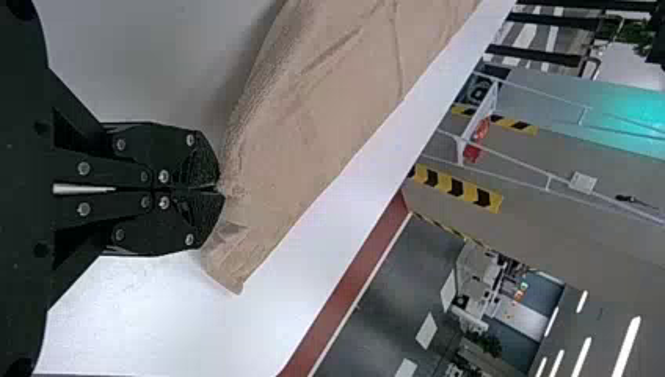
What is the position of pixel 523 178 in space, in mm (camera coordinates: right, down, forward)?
(1231, -58, 2248)

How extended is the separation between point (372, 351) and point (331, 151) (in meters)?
4.251

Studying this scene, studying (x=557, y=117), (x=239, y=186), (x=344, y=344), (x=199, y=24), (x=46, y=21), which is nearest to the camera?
(x=46, y=21)

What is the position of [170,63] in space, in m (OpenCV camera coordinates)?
(-0.134, -0.099, 0.271)

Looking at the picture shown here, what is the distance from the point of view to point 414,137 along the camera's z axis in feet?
2.306

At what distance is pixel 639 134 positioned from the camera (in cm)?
200.6

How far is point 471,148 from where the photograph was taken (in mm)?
2242

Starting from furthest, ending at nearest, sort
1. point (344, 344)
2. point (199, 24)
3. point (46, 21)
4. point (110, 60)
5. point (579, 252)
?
point (344, 344) > point (579, 252) > point (199, 24) > point (110, 60) > point (46, 21)

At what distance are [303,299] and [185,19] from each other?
0.460m

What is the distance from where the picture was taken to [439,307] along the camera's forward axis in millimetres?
6809

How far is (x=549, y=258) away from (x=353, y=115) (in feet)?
8.084

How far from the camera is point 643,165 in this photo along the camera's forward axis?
2042 millimetres

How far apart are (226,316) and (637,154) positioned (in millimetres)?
2615

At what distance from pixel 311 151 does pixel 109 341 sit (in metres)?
0.294

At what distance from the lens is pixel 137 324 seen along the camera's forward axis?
339 millimetres

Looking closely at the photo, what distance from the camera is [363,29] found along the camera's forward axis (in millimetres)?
435

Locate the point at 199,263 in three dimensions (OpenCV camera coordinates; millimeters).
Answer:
(-151, 84, 374)

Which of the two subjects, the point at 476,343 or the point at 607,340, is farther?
the point at 476,343

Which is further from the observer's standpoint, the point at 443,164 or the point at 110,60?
the point at 443,164

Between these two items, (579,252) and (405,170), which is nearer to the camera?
(405,170)

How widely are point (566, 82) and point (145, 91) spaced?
116.62 inches

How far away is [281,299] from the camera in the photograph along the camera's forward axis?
533 millimetres

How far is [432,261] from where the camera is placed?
4914 mm
